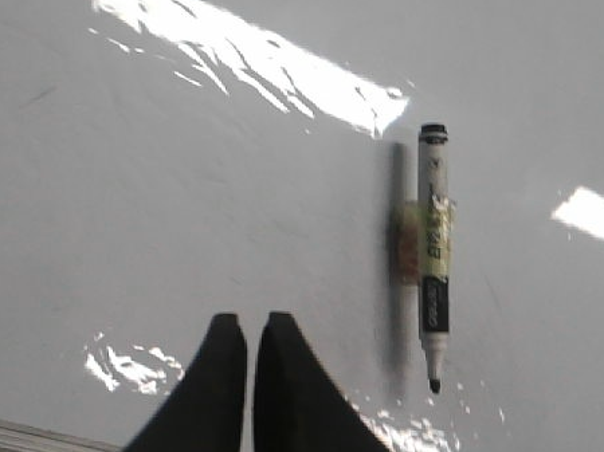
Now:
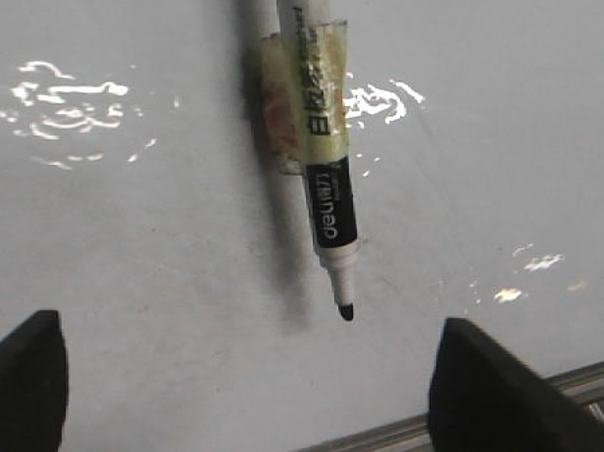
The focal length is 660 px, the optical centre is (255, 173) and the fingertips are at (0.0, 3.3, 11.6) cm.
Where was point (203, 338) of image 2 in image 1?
[336, 380]
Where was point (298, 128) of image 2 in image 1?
[421, 253]
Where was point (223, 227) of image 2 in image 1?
[362, 310]
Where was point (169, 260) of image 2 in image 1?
[328, 318]
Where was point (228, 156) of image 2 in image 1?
[372, 267]
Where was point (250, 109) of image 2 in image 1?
[389, 243]
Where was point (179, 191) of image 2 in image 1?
[342, 276]
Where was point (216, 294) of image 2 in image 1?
[350, 354]
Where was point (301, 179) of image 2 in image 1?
[416, 287]
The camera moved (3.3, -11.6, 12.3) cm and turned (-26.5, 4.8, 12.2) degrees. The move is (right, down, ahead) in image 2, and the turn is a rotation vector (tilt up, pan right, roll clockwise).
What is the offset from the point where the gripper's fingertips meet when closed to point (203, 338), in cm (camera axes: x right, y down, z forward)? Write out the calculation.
In image 1: (336, 380)
Lens distortion: small
Without the rotation = (336, 380) rotated by (26.5, -4.8, -12.2) degrees = (286, 54)
Shift in y = 54 − 338 = -284 px
Pixels from centre = 54 − 173 = -119 px
Depth = (focal length × move down − pixels from centre × move ahead) ÷ shift = (660 × (-11.6) − (-119) × 12.3) ÷ (-284) = (-7656 − (-1463.7)) ÷ (-284) = -6192.3 ÷ (-284) = 21.8 cm
Right of the camera = (x − centre x) × depth ÷ focal length = (203 − 255) × 21.8 ÷ 660 = -1.7 cm
Down from the camera = (y − centre y) × depth ÷ focal length = (338 − 173) × 21.8 ÷ 660 = 5.5 cm
From the fingertips = (right, down, depth) − fingertips = (-1.7, 5.5, 21.8) − (0.0, 3.3, 11.6) = (-1.7, 2.2, 10.2) cm
Is that point where the fingertips would close? no
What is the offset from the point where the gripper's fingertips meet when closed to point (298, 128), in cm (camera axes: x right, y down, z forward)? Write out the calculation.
In image 1: (421, 253)
Lens distortion: small
Without the rotation = (421, 253) rotated by (26.5, -4.8, -12.2) degrees = (351, -92)
Shift in y = -92 − 128 = -220 px
Pixels from centre = -92 − 173 = -265 px
Depth = (focal length × move down − pixels from centre × move ahead) ÷ shift = (660 × (-11.6) − (-265) × 12.3) ÷ (-220) = (-7656 − (-3259.5)) ÷ (-220) = -4396.5 ÷ (-220) = 20.0 cm
Right of the camera = (x − centre x) × depth ÷ focal length = (298 − 255) × 20.0 ÷ 660 = 1.3 cm
Down from the camera = (y − centre y) × depth ÷ focal length = (128 − 173) × 20.0 ÷ 660 = -1.4 cm
From the fingertips = (right, down, depth) − fingertips = (1.3, -1.4, 20.0) − (0.0, 3.3, 11.6) = (1.3, -4.7, 8.4) cm
Is that point where the fingertips would close? no
